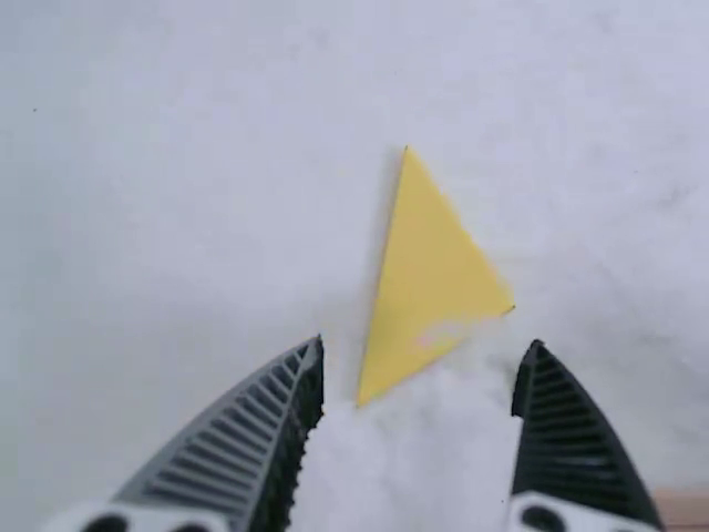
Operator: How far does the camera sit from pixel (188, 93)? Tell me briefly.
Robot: Pixel (188, 93) appears at a camera distance of 199 millimetres.
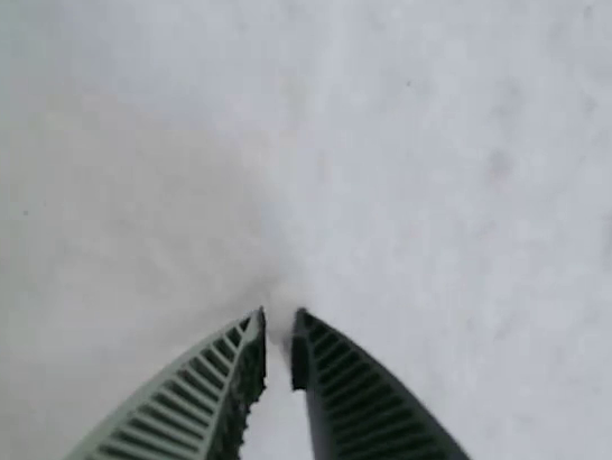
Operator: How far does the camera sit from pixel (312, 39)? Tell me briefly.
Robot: Pixel (312, 39) appears at a camera distance of 116 millimetres.
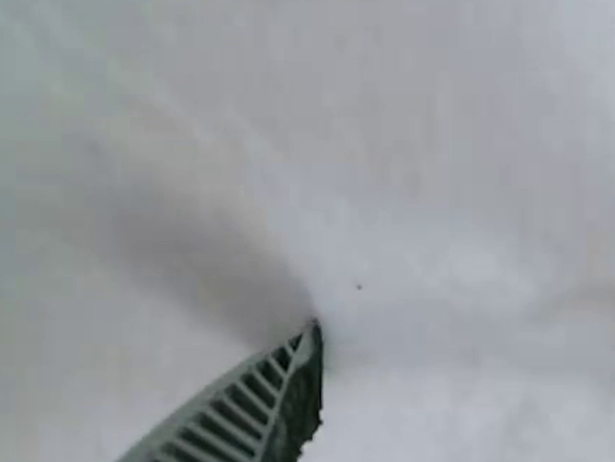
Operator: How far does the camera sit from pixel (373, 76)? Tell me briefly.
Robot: Pixel (373, 76) appears at a camera distance of 110 millimetres.
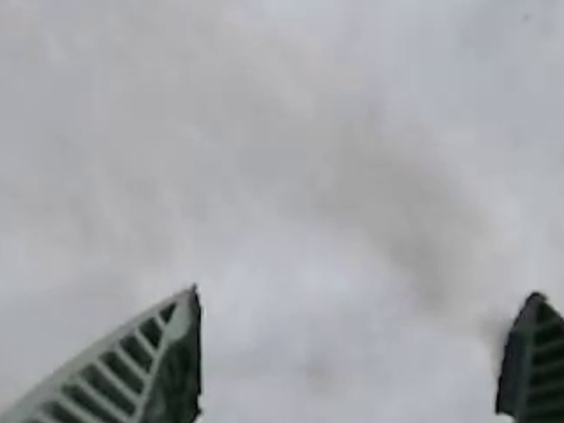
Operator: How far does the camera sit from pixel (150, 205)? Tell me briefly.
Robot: Pixel (150, 205) appears at a camera distance of 133 millimetres.
